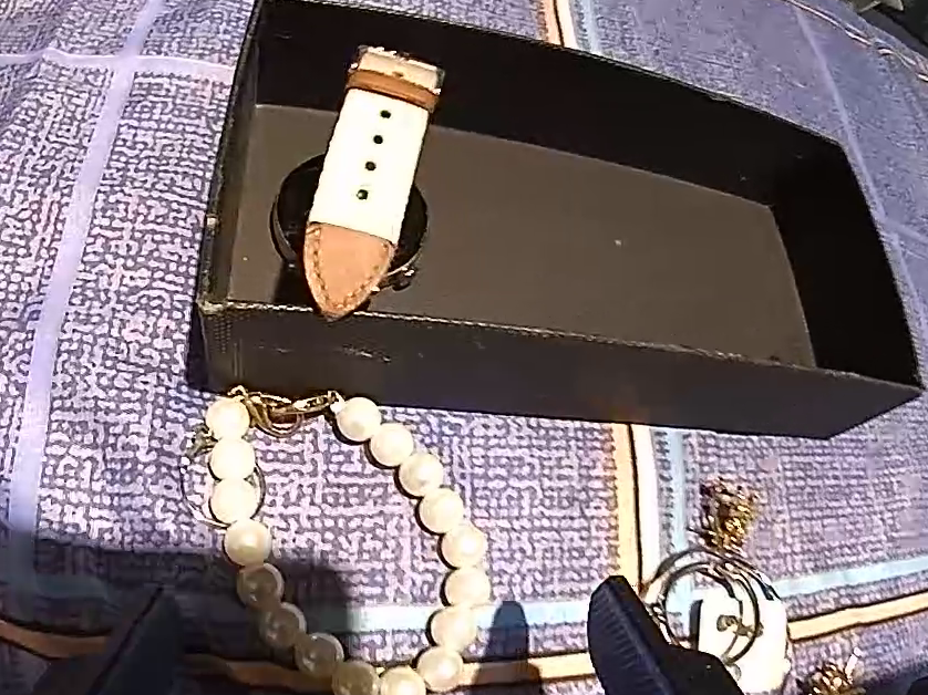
Input: What is the true 3D distance from the watch @ column 347, row 244 to the black box @ column 642, row 249? Report lengths in inches. Number only.
Output: 4.7
Input: To grasp the watch @ column 347, row 244, what opening width is needed? Report lengths in inches. Number only.
Output: 0.7
